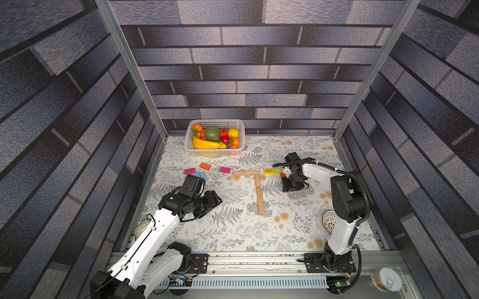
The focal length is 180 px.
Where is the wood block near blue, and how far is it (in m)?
(258, 182), 1.002 m
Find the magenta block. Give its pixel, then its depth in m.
(222, 169), 1.049 m
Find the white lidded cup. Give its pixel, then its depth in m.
(386, 279), 0.675 m
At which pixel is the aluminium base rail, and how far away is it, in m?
(386, 271), 0.691 m
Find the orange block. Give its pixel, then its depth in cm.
(205, 166), 107.3 cm
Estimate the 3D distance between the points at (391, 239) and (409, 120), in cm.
54.0
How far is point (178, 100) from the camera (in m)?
1.07
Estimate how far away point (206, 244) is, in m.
0.81
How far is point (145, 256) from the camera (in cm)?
42.8
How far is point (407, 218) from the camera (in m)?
0.74
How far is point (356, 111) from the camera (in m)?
1.08
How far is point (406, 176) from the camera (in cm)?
74.2
